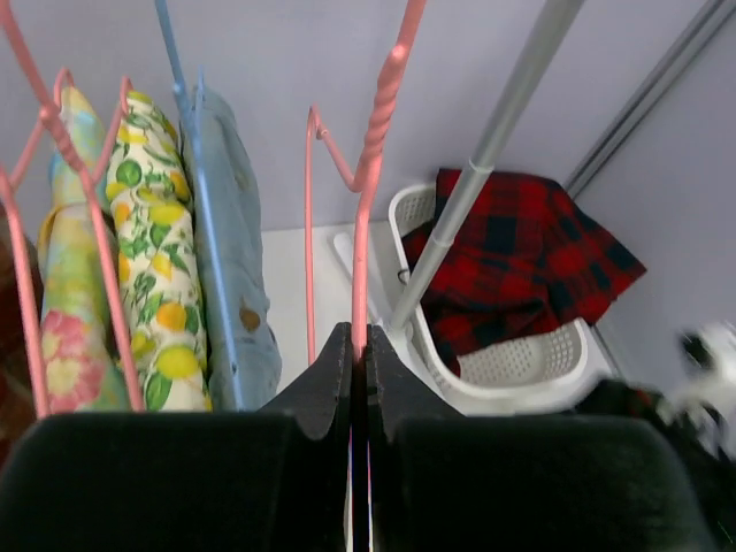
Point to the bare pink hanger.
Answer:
(369, 160)

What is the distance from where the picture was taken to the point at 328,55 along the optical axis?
496 mm

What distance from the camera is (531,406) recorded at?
0.650m

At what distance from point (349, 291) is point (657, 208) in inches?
19.71

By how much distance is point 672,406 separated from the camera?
33.1cm

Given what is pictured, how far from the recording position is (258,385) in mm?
272

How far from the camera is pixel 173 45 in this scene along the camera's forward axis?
17.28 inches

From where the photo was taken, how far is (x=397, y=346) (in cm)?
63.8

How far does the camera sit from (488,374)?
0.662m

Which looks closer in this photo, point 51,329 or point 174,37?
point 51,329

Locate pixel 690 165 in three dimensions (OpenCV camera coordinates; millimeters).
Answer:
(463, -166, 639)

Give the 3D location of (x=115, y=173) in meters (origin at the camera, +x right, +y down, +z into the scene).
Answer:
(-0.178, -0.075, 0.311)

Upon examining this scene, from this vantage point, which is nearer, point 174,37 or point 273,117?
point 174,37

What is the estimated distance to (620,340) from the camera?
2.584ft

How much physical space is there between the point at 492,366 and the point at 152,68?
22.74 inches

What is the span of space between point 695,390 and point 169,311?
1.197 ft

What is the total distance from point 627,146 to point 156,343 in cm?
76.6

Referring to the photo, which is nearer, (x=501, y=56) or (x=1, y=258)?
(x=1, y=258)

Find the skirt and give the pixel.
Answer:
[518, 259]
